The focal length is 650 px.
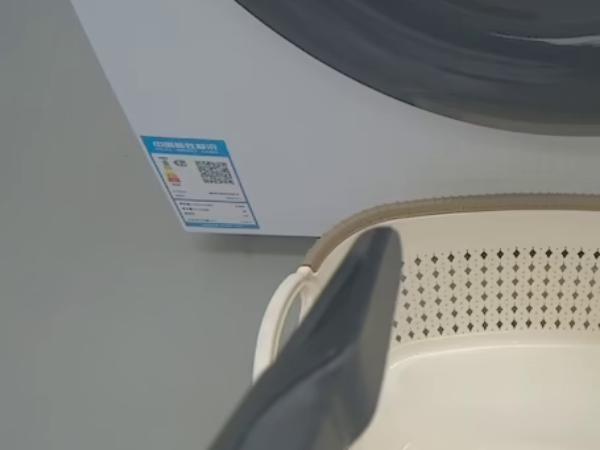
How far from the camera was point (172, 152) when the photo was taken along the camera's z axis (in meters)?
0.54

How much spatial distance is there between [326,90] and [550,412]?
269 millimetres

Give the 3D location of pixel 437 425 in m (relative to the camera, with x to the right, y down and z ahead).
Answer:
(0.087, 0.131, 0.423)

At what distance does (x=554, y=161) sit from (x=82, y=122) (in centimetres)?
41.7

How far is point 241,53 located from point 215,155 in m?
0.10

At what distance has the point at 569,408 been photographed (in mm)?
415

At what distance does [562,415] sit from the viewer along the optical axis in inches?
16.23

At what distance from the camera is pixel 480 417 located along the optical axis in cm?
42.1

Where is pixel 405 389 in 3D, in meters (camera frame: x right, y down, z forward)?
(0.070, 0.111, 0.443)

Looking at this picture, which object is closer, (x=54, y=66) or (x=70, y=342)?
(x=70, y=342)

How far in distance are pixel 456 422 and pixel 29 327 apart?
0.955ft

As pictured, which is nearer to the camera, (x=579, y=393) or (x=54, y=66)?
(x=579, y=393)

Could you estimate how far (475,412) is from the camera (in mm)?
425

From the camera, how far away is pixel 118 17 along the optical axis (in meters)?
0.47

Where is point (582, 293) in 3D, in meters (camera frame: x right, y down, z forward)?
(0.198, 0.052, 0.437)

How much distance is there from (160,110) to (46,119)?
172 mm

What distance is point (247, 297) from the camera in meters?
0.53

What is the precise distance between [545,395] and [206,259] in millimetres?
275

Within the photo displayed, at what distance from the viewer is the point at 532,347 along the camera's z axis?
446mm

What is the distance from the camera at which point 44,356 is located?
492 millimetres
